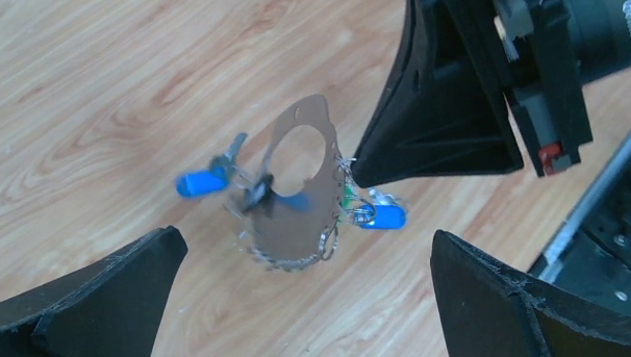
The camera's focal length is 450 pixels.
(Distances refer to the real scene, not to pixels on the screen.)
Please give distance of point (87, 183) from point (252, 299).

Roughly 17.6 centimeters in a straight line.

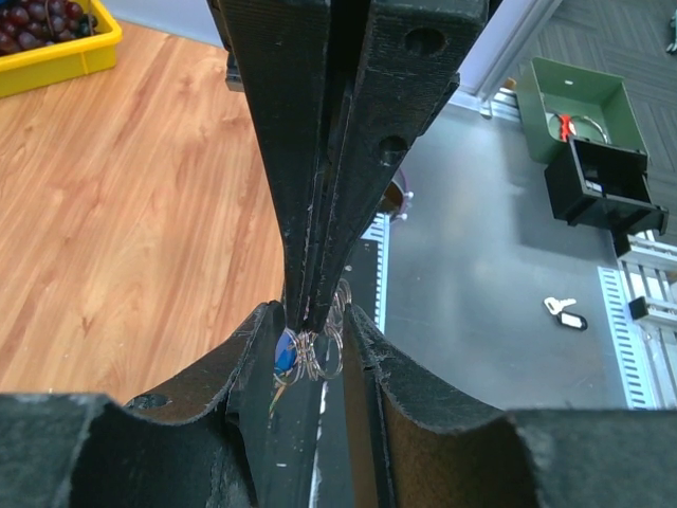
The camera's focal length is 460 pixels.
Please give distance of point (293, 80) from point (15, 291).

Roughly 51.2 centimeters in a straight line.

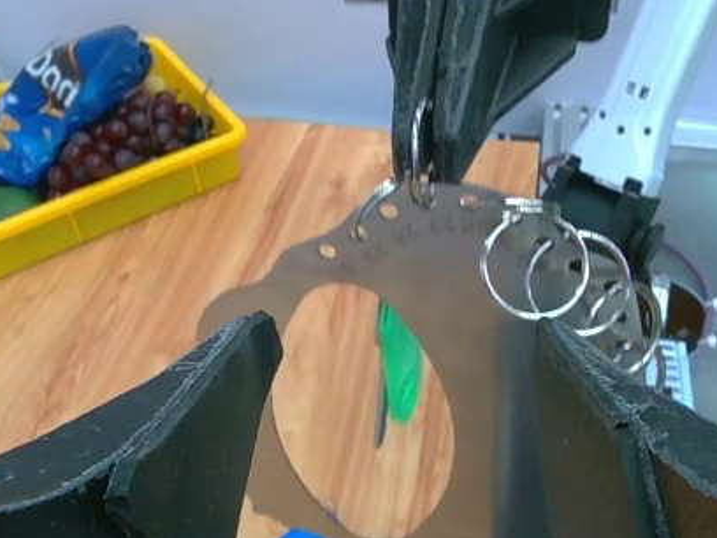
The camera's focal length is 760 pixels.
Please give distance of point (521, 303) from point (95, 421).

Roughly 9.3 centimeters in a straight line.

